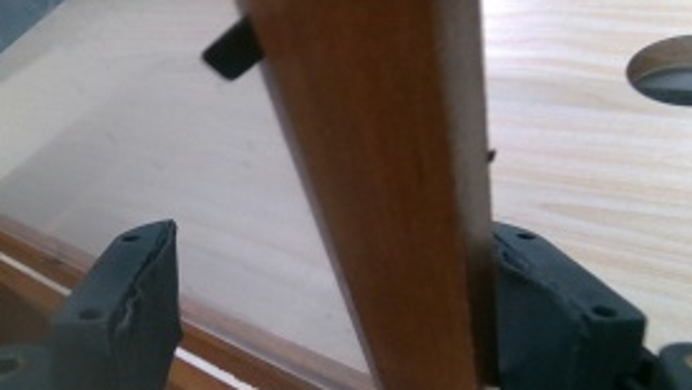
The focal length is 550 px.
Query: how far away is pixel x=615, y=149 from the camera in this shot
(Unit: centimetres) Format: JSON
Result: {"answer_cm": 24.0}
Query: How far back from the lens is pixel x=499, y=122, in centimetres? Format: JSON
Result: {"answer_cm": 26.7}
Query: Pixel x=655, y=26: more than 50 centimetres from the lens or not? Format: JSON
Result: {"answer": false}
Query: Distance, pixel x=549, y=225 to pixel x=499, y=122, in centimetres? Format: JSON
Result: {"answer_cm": 6.5}
